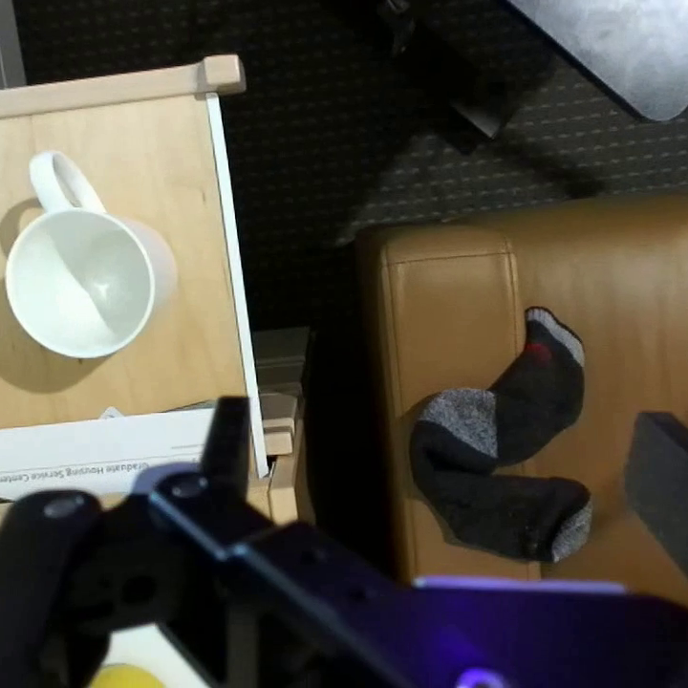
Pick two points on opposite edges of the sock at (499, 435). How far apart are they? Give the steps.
Physical size ~ 11.6 cm
Opposite edges: (411, 440), (557, 433)
Size in the image = sqrt((557 - 411)**2 + (440 - 433)**2) = 146 px
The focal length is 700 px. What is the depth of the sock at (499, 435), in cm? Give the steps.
Distance from the camera = focal length * physical size / size in the image = 700 * 11.6 / 146 = 55.6 cm
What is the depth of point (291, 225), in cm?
121.5
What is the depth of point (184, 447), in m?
0.559
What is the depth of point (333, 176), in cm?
119.9
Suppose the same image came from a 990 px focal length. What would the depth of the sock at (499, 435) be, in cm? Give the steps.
Distance from the camera = focal length * physical size / size in the image = 990 * 11.6 / 146 = 78.7 cm
